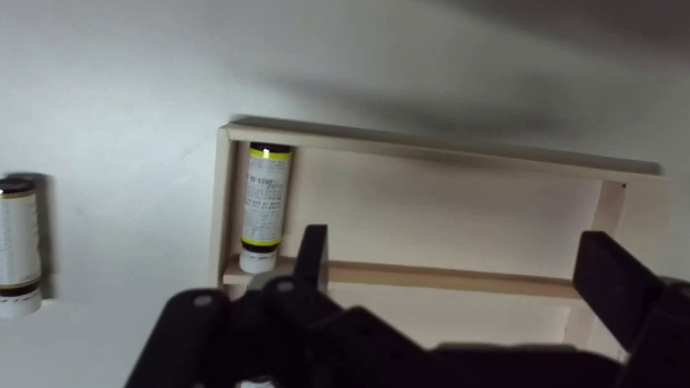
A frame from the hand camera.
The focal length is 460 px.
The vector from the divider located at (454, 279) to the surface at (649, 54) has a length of 7.6 inches.
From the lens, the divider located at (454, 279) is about 12.3 inches away.
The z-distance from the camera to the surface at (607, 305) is 5.4 inches.
